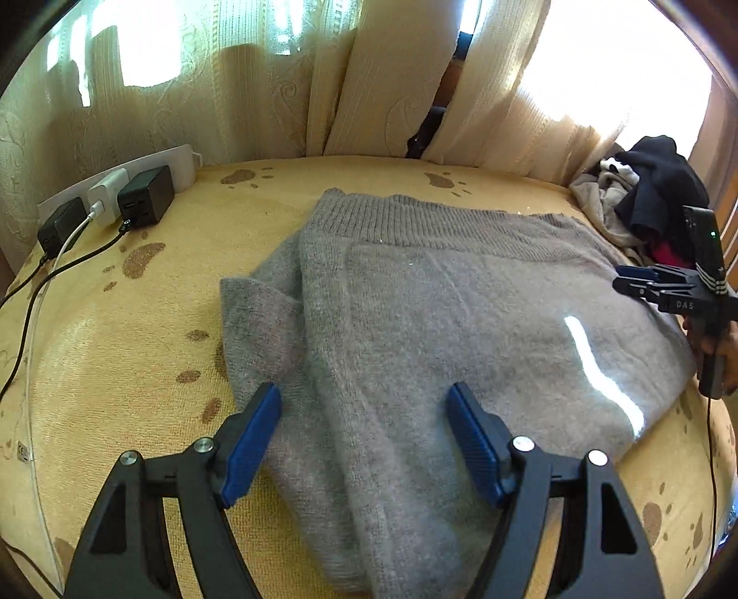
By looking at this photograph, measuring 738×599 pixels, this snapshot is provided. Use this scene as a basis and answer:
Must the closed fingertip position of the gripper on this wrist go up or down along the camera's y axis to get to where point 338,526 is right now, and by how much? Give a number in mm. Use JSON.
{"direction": "down", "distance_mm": 39}

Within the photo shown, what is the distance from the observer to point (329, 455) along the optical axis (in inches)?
3.78

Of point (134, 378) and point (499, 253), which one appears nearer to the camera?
point (134, 378)

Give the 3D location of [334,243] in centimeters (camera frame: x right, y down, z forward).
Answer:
(-1.8, -4.6, 17.8)

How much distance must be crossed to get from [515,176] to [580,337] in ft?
1.147

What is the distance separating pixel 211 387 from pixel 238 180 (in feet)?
0.779

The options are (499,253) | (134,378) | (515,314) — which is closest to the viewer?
(134,378)

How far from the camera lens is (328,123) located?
0.912ft

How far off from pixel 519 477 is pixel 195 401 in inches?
5.38

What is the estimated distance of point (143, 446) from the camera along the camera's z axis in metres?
0.095

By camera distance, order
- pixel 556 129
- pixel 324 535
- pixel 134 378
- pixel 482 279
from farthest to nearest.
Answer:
pixel 556 129 → pixel 482 279 → pixel 134 378 → pixel 324 535

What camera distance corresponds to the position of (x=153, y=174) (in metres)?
0.191

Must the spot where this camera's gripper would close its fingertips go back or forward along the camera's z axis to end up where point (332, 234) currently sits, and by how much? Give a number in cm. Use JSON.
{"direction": "forward", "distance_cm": 5.3}

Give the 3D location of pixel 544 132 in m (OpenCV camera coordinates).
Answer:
(0.270, -0.271, 0.292)

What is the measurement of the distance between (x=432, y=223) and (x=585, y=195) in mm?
393

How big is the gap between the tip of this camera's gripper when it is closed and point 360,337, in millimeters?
24

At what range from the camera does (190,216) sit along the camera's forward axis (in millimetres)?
213

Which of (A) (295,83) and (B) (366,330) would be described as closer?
(B) (366,330)

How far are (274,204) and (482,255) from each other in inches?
7.10

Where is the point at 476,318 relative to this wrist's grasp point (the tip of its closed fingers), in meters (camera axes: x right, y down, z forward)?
(0.062, -0.033, 0.017)

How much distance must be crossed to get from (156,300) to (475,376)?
19.5 cm

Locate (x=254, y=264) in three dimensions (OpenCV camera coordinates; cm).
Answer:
(-7.4, -3.4, 18.0)

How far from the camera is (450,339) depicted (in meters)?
0.137

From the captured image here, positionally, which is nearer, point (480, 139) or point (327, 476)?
point (327, 476)

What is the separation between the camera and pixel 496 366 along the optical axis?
0.419 feet

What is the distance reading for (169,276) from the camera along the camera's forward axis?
165mm

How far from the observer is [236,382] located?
0.113 m
